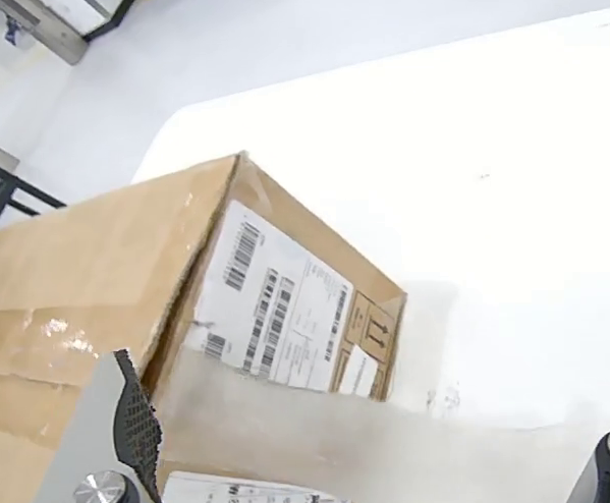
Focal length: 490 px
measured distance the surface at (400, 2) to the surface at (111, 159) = 1.925 m
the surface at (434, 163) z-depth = 0.386 m
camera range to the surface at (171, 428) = 0.211 m
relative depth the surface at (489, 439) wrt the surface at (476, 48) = -0.158 m
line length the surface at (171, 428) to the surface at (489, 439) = 0.165 m
